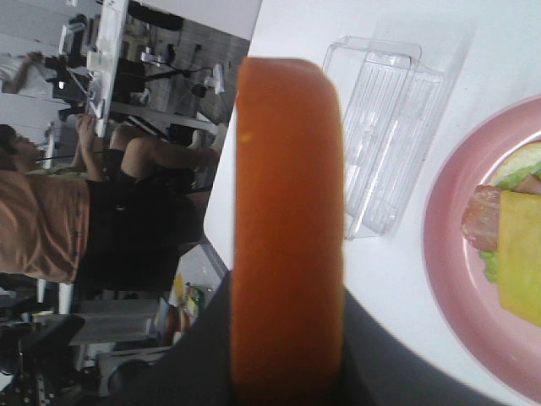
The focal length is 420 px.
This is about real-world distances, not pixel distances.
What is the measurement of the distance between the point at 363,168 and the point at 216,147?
6.231 feet

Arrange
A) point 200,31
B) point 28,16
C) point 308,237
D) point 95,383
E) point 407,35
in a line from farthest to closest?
1. point 28,16
2. point 200,31
3. point 95,383
4. point 407,35
5. point 308,237

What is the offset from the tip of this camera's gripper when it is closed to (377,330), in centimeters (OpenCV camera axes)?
(2.1, -0.3, -3.7)

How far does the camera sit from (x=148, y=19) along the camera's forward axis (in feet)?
9.53

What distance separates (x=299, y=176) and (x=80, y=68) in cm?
230.6

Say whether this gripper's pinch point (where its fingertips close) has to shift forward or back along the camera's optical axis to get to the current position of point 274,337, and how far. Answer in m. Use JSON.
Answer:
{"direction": "back", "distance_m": 0.052}

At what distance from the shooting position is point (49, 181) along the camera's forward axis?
4.311ft

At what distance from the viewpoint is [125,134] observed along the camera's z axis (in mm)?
2064

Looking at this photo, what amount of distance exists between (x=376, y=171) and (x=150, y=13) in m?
2.84

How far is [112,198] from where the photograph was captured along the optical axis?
141.5 cm

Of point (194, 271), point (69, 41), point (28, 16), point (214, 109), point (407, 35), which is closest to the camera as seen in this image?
point (407, 35)

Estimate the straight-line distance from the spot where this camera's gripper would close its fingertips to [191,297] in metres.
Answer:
1.26

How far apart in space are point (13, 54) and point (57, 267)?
2.58m

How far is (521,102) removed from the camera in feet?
1.00

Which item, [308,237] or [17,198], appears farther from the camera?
[17,198]

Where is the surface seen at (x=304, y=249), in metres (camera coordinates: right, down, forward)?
(0.006, 0.010, 0.068)

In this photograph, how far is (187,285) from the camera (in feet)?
4.55

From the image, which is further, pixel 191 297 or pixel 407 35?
pixel 191 297

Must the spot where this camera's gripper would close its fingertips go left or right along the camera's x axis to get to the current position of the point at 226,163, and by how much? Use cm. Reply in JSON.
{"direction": "left", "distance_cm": 7.9}

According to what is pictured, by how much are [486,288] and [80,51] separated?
2.16 meters

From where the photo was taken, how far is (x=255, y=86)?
0.234ft

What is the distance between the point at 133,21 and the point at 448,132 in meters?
3.44

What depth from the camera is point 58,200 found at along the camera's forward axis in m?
1.29

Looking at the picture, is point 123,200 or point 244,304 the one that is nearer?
point 244,304

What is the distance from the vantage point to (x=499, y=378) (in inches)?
11.63

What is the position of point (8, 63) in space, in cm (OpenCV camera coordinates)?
(-183.4, -87.2, 299.1)

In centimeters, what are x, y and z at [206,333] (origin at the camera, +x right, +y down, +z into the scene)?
(-1.3, 2.9, 8.4)
